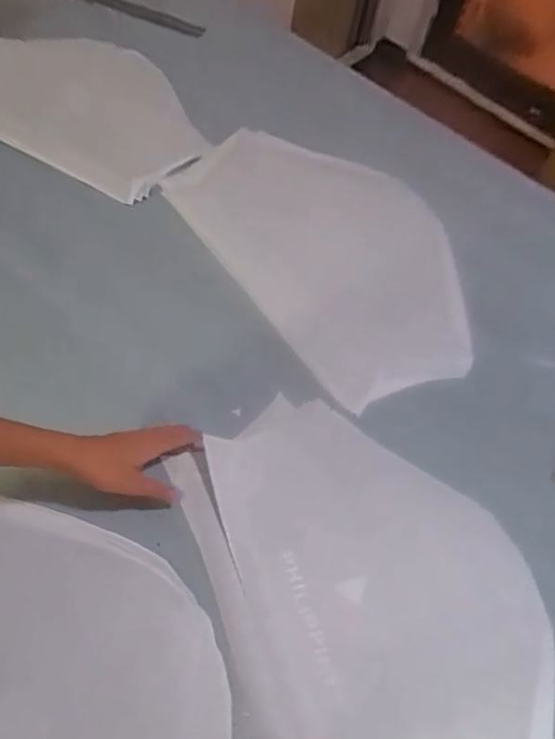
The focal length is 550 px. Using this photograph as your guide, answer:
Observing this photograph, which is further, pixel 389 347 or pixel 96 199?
pixel 96 199

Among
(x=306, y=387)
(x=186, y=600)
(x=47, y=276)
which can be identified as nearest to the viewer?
(x=186, y=600)

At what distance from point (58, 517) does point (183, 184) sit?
56.0cm

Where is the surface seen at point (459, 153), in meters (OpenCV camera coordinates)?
(0.299, -0.345, 1.121)

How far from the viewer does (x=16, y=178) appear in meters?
0.939

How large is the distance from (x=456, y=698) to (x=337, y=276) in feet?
1.857

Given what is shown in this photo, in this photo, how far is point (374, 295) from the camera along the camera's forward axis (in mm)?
834

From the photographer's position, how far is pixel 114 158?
0.938m

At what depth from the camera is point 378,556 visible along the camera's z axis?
0.606 meters

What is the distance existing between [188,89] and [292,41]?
224 millimetres

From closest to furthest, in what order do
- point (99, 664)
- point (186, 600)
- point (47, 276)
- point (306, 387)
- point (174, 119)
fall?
1. point (99, 664)
2. point (186, 600)
3. point (306, 387)
4. point (47, 276)
5. point (174, 119)

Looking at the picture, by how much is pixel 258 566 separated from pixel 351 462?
175 mm

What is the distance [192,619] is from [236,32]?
1.093 meters

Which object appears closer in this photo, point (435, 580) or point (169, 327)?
point (435, 580)

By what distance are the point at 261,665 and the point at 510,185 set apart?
0.853 meters

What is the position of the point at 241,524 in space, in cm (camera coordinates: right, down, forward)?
(-4.1, 17.9, 61.2)

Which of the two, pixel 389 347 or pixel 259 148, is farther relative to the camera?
pixel 259 148

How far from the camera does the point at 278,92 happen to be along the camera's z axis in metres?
1.243

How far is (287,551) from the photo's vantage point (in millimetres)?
600

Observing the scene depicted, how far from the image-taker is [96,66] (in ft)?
3.669

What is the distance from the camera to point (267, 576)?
0.582 meters

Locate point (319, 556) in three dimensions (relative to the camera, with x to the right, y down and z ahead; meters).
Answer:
(0.048, 0.211, 0.599)

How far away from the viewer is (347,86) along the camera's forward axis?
118.2 cm
